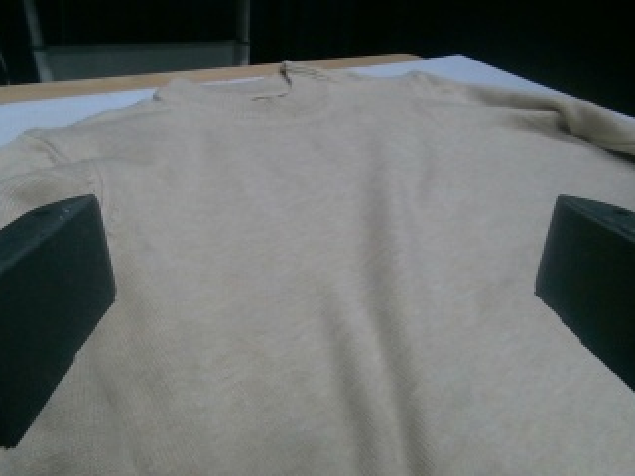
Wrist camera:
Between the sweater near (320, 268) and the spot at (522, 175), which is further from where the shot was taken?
spot at (522, 175)
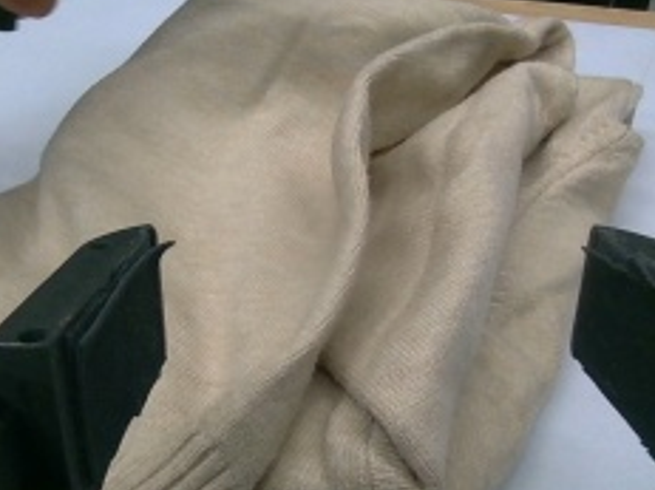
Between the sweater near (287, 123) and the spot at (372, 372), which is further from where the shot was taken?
sweater near (287, 123)
